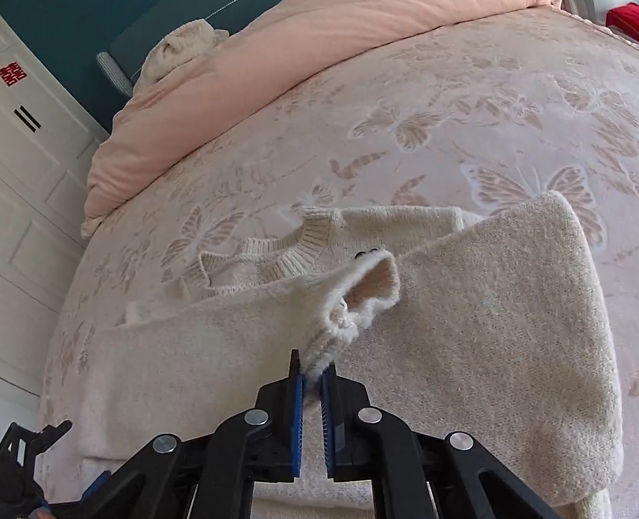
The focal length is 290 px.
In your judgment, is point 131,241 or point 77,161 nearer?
point 131,241

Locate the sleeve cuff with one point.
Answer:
[357,300]

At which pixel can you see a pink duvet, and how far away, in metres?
[286, 62], 0.536 metres

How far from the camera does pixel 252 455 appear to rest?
63 mm

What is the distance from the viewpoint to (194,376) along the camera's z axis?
0.211m

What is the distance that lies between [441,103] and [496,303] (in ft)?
0.952

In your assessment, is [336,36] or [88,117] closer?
[336,36]

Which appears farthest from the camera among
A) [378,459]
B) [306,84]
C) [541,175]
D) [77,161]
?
[77,161]

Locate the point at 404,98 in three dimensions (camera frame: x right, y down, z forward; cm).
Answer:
(11.9, -22.7, 35.8)

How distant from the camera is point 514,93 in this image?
0.918 ft

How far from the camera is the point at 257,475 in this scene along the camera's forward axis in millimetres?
61

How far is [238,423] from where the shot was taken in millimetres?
71

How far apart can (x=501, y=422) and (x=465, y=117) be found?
0.310 m

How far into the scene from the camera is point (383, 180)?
0.904 ft

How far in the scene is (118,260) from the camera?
0.480 metres

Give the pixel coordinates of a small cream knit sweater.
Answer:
(475, 328)

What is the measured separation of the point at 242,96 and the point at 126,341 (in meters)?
0.534

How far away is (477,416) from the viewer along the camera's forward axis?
0.126m

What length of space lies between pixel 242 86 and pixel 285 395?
64.3 cm

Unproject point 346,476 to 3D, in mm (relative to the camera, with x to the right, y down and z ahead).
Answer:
(8, 57, 62)
